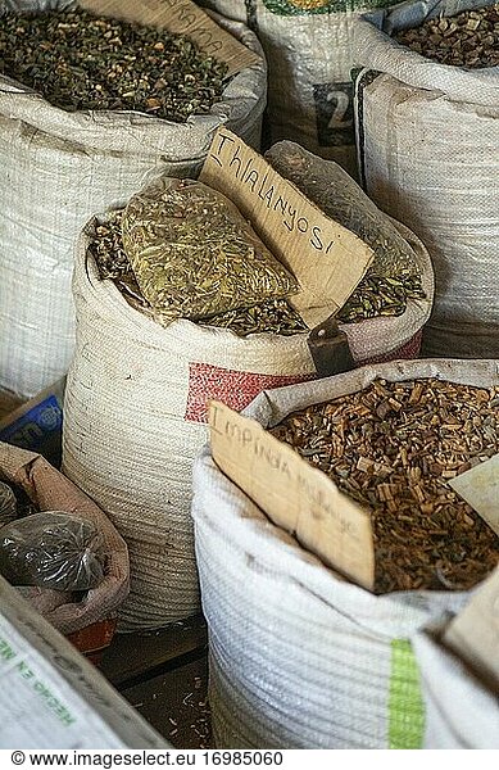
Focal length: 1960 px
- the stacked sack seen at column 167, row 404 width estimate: 0.5 m
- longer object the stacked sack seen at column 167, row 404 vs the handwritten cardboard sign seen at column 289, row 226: the stacked sack
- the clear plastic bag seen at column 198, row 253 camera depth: 2.6 m
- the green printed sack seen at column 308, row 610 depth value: 2.2 m
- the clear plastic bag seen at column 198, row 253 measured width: 0.2 m
